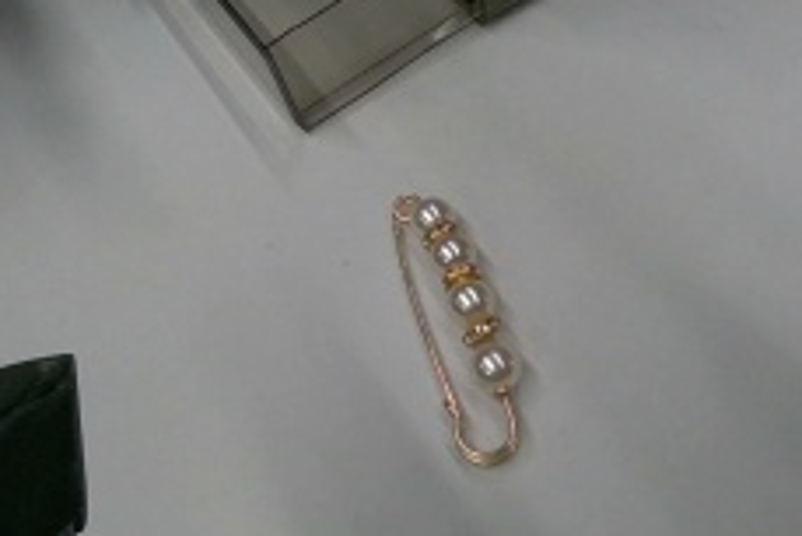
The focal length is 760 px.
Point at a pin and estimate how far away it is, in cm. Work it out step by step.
Location: (422, 215)
Edges: (424, 339), (494, 316)
Apparent size = √((494 - 424)² + (339 - 316)²) = 74 px
Actual size ≈ 1.8 cm
Depth = focal length · actual size / apparent size = 760 · 1.8 / 74 = 18.5 cm
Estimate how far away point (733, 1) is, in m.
0.213
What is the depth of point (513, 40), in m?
0.224
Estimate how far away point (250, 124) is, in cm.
23.0
